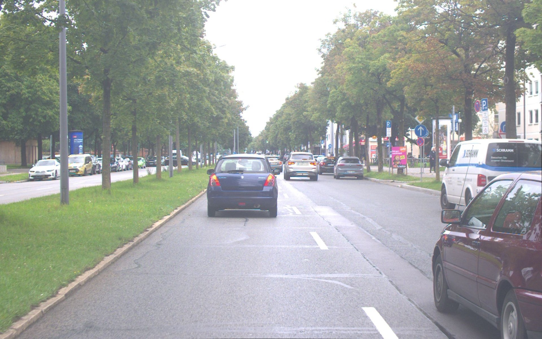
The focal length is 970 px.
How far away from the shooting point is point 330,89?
2949 inches

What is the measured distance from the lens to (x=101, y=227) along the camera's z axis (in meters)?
16.8

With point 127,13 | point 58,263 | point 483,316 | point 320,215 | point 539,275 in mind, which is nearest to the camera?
point 539,275

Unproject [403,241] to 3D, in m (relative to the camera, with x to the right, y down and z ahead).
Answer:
(2.40, 1.33, 17.24)

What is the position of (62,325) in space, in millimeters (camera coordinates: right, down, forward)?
(-1815, 1388, 8491)

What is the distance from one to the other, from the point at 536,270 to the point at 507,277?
595mm

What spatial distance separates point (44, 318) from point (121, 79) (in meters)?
19.2

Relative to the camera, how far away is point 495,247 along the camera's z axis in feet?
24.2

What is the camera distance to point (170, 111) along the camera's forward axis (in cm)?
3584

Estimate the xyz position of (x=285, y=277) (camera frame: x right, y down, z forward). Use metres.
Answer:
(0.20, 1.37, 12.04)

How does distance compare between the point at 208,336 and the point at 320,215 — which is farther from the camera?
the point at 320,215

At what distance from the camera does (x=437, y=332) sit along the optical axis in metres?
8.37

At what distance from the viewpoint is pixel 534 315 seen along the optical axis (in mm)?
6509

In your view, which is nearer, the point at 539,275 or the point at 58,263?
the point at 539,275

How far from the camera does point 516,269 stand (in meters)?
6.80

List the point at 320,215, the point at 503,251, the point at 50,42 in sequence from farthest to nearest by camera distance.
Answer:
1. the point at 50,42
2. the point at 320,215
3. the point at 503,251

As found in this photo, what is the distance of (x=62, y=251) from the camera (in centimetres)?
1291

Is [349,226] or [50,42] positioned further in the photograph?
[50,42]

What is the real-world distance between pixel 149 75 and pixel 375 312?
71.9 ft

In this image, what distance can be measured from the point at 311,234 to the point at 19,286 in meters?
9.54

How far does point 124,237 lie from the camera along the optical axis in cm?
1498

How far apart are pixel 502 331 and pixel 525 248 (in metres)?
0.62

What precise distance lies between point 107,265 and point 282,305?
3.28 meters
